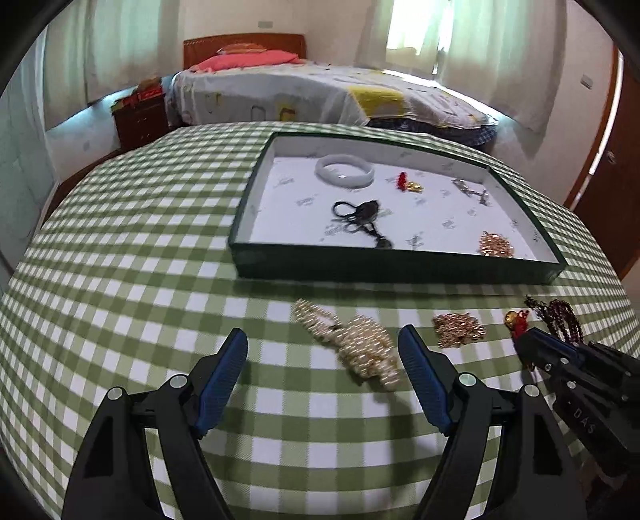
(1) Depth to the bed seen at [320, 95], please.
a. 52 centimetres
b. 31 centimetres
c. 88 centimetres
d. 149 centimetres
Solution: a.
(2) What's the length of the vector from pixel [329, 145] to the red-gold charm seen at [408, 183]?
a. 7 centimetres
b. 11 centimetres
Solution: b.
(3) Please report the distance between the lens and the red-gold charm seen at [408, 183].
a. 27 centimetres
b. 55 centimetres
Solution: a.
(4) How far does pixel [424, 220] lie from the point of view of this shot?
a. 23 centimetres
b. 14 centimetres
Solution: a.
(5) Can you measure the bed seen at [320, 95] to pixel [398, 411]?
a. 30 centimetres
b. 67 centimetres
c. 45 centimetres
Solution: b.
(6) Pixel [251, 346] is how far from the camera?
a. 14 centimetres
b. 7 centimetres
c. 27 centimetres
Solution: a.
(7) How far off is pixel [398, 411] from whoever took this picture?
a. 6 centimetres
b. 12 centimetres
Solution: b.
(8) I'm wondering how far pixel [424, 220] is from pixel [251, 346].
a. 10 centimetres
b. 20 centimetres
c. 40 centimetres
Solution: b.
